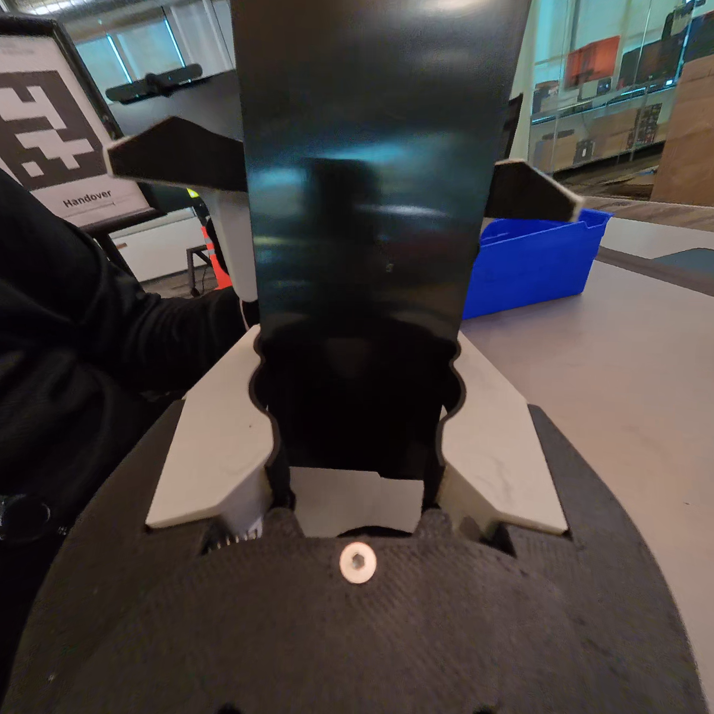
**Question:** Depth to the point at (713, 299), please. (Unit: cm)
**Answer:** 34.4

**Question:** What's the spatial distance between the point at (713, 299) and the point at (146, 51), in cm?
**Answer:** 573.0

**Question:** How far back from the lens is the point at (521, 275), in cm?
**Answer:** 39.2

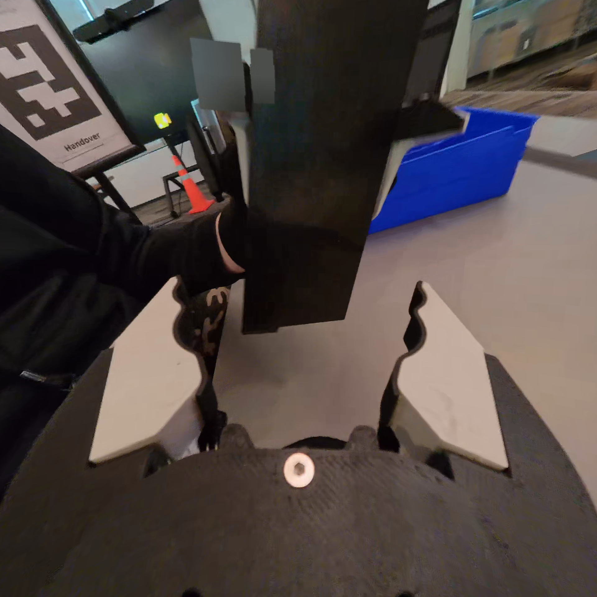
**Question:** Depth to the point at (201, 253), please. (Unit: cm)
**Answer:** 32.5

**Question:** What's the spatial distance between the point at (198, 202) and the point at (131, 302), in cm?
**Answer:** 362.8

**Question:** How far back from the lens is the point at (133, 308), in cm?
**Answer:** 31.7

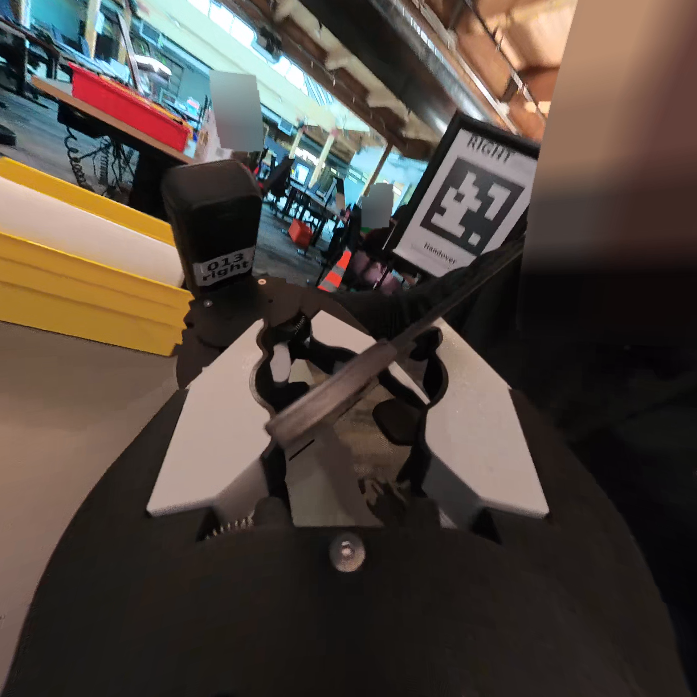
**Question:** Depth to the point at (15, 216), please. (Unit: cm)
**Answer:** 26.3

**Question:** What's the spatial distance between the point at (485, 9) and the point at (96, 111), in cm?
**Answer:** 393.0

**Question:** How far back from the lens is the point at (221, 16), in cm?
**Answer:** 472.0

